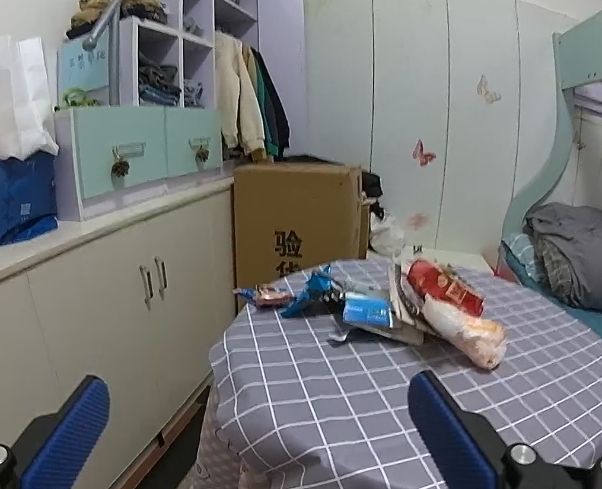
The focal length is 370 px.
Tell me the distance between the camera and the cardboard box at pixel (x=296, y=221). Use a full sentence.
From where the picture was taken, the cardboard box at pixel (x=296, y=221) is about 52.2 in away.
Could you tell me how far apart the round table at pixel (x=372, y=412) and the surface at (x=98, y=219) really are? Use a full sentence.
The 3D distance between the round table at pixel (x=372, y=412) and the surface at (x=98, y=219) comes to 31.0 in.
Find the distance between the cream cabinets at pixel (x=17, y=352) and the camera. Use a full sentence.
The camera is separated from the cream cabinets at pixel (x=17, y=352) by 20.5 in.
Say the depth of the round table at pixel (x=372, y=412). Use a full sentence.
Along the camera's viewing axis, the round table at pixel (x=372, y=412) is 12.9 in out.
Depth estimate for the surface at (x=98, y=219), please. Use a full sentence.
From where the picture was taken, the surface at (x=98, y=219) is about 32.0 in away.
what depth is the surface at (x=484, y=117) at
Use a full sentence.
The surface at (x=484, y=117) sits 65.3 in from the camera.
